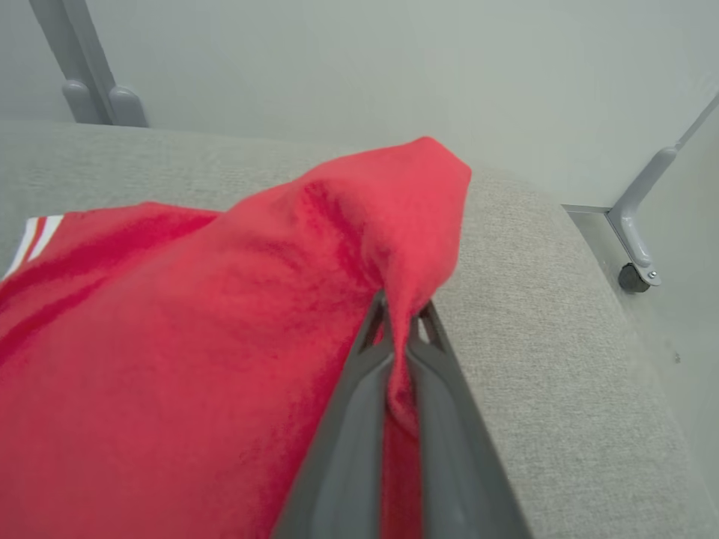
distance from camera to pixel (x=237, y=24)?
Options: 485 mm | 717 mm

485 mm

Kindly provide the distance between pixel (x=619, y=187) and pixel (x=308, y=52).
Options: 1870 mm | 1112 mm | 661 mm | 393 mm

661 mm

Given pixel (x=181, y=165) and pixel (x=342, y=64), return the one closer to the camera.
Options: pixel (x=181, y=165) | pixel (x=342, y=64)

pixel (x=181, y=165)

What distance separates pixel (x=554, y=256) from the camera?
Options: 256 mm | 1205 mm | 556 mm

256 mm

